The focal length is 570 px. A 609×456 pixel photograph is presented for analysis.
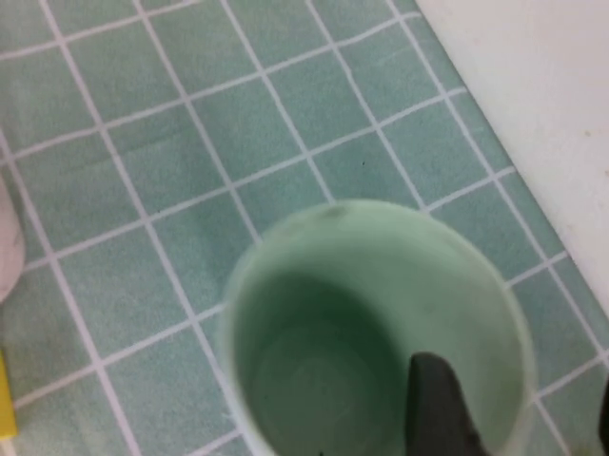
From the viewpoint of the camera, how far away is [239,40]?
290mm

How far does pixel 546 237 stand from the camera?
0.291 meters

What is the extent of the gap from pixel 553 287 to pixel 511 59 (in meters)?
0.114

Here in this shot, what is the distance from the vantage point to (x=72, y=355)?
22.9cm

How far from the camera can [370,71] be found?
0.980 feet

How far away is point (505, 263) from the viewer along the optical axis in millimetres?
283

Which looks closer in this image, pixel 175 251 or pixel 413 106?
pixel 175 251

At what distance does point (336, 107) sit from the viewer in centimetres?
28.8

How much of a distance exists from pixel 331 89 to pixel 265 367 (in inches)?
5.63

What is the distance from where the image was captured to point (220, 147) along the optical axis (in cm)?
26.9

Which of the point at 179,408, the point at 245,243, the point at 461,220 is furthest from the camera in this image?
the point at 461,220

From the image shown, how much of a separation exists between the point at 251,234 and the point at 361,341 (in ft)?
0.223

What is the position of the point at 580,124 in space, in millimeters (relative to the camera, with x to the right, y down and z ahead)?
(126, -49, 259)

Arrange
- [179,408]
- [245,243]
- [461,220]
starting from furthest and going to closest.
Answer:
[461,220] → [245,243] → [179,408]

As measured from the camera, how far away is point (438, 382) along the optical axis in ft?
0.320

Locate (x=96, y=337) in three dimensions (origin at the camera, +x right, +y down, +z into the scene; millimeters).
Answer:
(-80, 41, 232)

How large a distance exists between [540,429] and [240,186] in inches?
6.83

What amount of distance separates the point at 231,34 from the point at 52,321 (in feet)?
0.530

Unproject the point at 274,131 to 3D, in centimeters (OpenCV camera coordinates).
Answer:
(-1.1, -5.0, 27.7)

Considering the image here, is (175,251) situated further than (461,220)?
No

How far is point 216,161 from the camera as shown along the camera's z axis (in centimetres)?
26.6

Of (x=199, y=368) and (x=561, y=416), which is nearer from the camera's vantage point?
(x=199, y=368)
